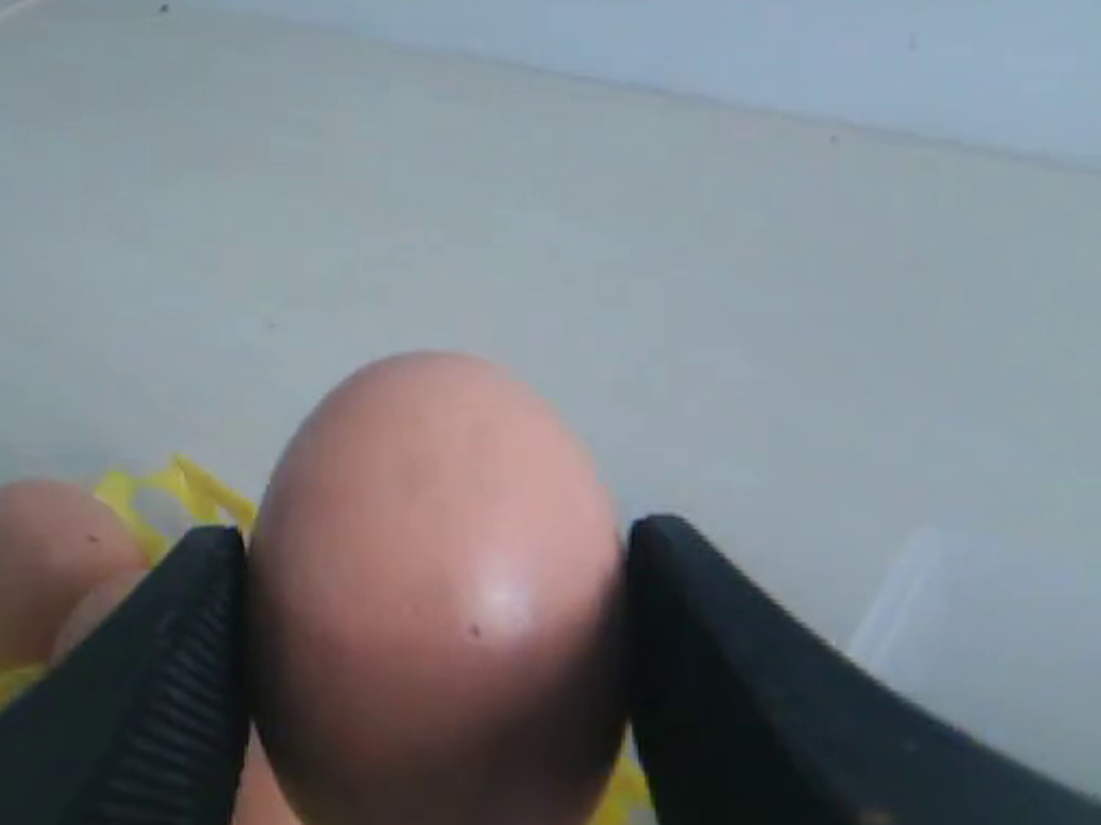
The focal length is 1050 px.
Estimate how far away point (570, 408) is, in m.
0.352
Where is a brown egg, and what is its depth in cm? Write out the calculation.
Pixel: (435, 556)
Edge pixels: (249, 607), (620, 607)
Size in the image = 620 - 249 = 371 px
Physical size ~ 3.7 cm
Distance from the camera = focal length * physical size / size in the image = 1050 * 3.7 / 371 = 10.5 cm
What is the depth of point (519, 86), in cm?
53.9
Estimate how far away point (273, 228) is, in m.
0.474
